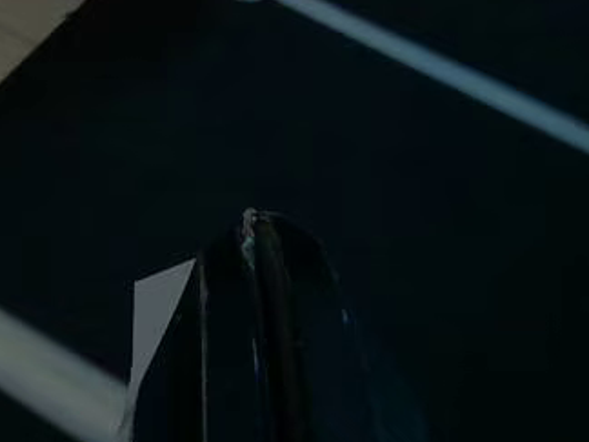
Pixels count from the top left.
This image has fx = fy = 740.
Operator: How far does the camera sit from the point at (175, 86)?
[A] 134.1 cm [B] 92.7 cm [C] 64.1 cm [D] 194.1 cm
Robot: B
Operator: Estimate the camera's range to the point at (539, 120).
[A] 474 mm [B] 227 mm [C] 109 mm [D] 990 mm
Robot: D
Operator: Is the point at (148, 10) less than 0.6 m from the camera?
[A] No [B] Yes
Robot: A
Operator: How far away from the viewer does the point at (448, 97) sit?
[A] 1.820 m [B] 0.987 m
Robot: B
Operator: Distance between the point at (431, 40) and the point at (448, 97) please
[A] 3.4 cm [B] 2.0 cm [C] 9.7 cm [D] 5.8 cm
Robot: C
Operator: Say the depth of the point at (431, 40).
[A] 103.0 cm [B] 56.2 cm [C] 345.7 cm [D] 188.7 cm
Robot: A
